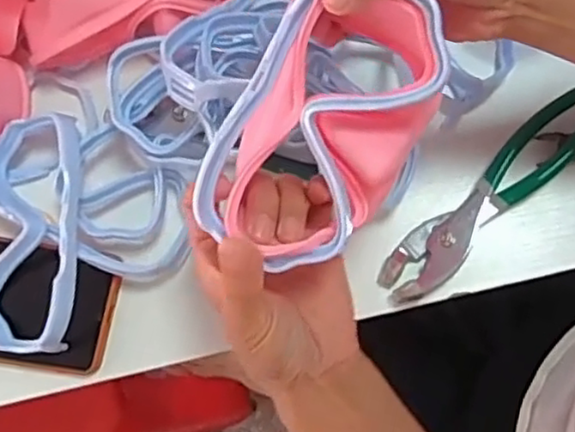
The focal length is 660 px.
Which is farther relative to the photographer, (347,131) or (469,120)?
(469,120)

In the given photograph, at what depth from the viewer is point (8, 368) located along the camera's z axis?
0.47 metres

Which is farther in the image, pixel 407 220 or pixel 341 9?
pixel 407 220

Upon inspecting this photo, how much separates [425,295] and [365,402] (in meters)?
0.10

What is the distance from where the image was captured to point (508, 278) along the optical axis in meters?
0.44

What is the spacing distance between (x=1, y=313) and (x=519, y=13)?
1.204 ft

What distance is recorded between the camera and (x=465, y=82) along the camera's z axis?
0.44 m

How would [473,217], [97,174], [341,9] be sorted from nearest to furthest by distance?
1. [341,9]
2. [473,217]
3. [97,174]

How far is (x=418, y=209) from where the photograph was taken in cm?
46.3

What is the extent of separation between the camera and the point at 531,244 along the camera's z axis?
44.3cm

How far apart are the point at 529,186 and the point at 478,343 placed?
0.24 meters

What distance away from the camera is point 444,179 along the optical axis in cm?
46.5

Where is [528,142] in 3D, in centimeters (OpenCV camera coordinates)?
(17.0, -5.1, 45.0)

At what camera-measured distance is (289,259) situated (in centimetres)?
31.2

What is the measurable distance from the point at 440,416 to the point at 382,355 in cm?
7.6

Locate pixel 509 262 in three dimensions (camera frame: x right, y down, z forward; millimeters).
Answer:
(151, 32, 442)

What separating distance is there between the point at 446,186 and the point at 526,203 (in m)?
0.06

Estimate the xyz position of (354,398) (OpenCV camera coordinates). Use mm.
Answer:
(36, 94, 353)

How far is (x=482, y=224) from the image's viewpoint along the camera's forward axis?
44.3 centimetres

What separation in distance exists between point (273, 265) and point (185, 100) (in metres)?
0.14

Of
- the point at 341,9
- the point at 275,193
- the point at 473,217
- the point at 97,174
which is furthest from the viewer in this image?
the point at 97,174

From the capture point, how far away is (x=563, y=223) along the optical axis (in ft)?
1.45

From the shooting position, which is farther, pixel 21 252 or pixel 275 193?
pixel 21 252
